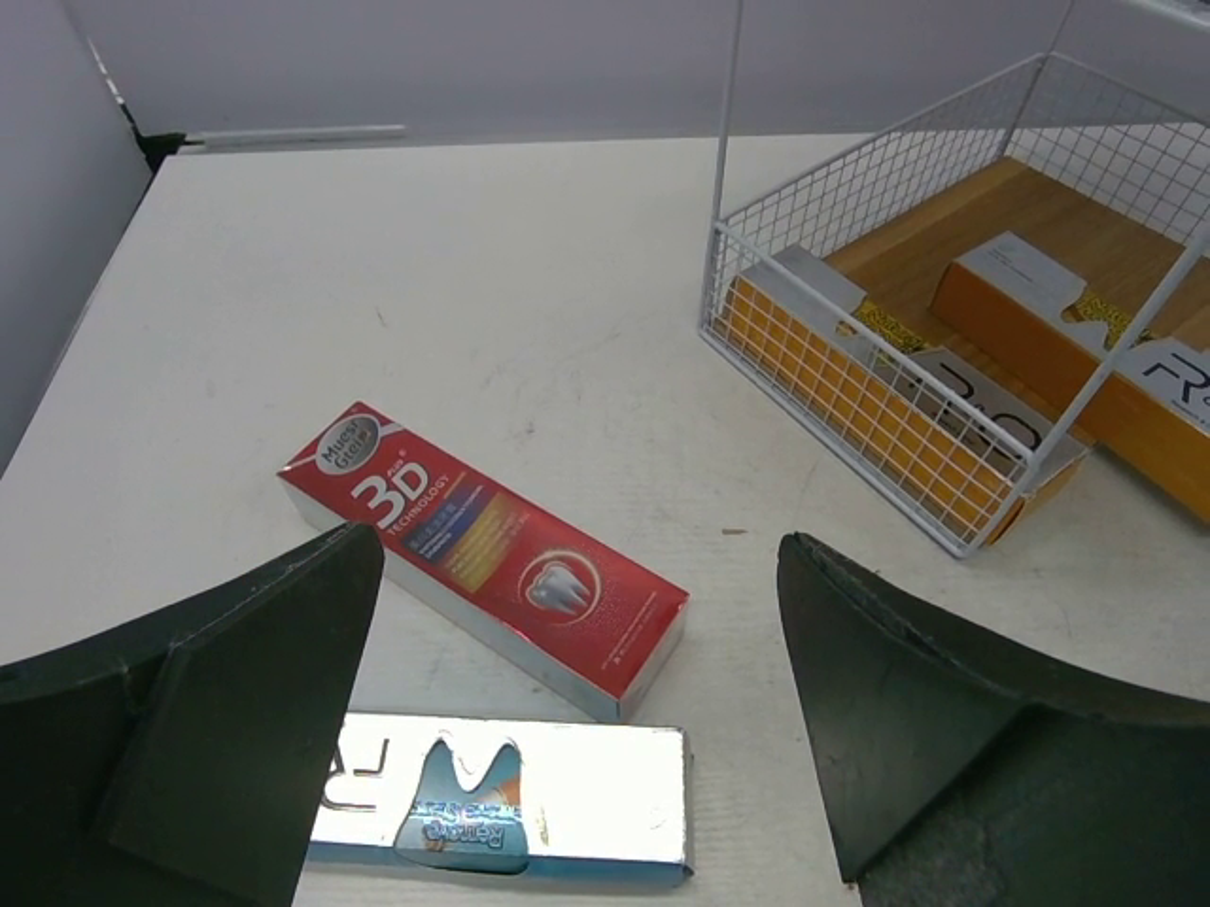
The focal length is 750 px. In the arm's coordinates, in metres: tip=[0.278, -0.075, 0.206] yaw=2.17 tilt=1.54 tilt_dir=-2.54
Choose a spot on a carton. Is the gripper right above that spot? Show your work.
Carton: pixel (570, 609)
Going straight down, the gripper lands at: (591, 762)
Offset right in the picture ≈ -0.011 m
Offset up in the picture ≈ 0.061 m
Picture right, in the arm's axes = (cos(yaw), sin(yaw)) = (cos(2.17), sin(2.17)) = (-0.564, 0.826)
Picture up, in the arm's axes = (-sin(yaw), cos(yaw)) = (-0.826, -0.564)
Move = offset right · picture right + offset up · picture up = -0.011 · (-0.564, 0.826) + 0.061 · (-0.826, -0.564) = (-0.044, -0.043) m
Goal = tip + move = (0.278, -0.075) + (-0.044, -0.043) = (0.234, -0.118) m
Length of the move = √((-0.044)² + (-0.043)²) = 0.062 m
Lined up (within 0.02 m)? 0.062 ≥ 0.02, so no
